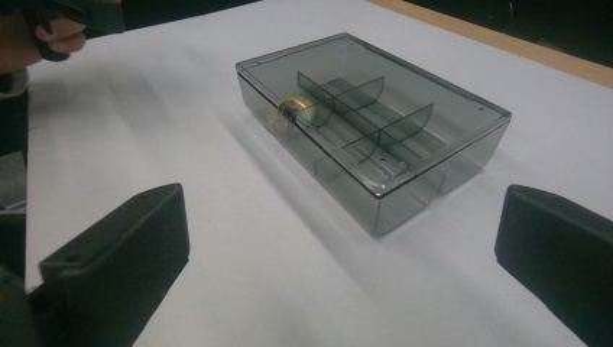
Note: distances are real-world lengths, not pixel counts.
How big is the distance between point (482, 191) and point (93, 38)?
1.791 ft

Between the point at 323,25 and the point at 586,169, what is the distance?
0.369 meters

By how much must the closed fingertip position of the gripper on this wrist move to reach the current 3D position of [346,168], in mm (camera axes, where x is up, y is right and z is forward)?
(9, 14, 68)

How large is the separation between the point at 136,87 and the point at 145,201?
33.5 cm

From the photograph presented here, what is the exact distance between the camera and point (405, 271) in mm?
185

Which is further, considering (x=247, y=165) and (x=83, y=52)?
(x=83, y=52)

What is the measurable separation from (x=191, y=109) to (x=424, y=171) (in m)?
0.240

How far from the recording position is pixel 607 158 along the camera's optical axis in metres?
0.246

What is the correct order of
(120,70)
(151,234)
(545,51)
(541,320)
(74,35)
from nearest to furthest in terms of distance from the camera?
(151,234), (541,320), (74,35), (120,70), (545,51)

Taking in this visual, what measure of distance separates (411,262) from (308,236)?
65 mm

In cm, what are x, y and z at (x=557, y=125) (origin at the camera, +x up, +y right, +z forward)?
(4.3, 22.4, 27.8)

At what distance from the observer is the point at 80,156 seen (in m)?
0.271

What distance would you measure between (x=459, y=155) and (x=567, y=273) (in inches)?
5.37

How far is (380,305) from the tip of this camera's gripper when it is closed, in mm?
94

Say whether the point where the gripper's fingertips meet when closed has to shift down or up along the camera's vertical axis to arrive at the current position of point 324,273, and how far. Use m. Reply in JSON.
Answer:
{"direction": "down", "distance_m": 0.053}

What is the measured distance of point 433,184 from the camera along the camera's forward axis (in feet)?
0.657

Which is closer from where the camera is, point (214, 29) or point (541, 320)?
point (541, 320)

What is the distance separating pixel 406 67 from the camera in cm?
27.1

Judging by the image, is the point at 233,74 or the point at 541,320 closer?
the point at 541,320

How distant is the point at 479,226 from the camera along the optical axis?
20.5 centimetres

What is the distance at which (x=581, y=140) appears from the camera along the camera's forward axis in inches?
10.30

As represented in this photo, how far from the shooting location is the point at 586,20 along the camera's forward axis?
1299mm

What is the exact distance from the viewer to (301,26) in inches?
18.36

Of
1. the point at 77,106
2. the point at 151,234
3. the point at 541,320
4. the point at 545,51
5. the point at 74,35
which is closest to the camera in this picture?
the point at 151,234

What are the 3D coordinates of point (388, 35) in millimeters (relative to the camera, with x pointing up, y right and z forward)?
(188, 112, 428)

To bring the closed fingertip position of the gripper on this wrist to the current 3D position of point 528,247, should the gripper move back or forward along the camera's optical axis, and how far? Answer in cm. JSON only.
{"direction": "back", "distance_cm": 3.4}

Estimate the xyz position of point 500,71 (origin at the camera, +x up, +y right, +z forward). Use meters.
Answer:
(0.113, 0.216, 0.347)
